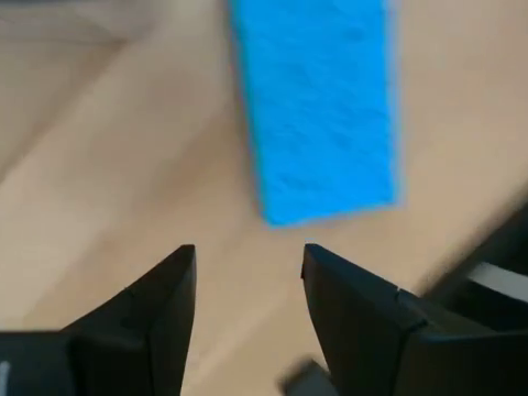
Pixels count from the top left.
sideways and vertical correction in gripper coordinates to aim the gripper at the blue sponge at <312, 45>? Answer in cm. 2.7 centimeters to the right, 6.6 centimeters up
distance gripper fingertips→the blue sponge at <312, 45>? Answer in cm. ~9.3 centimeters
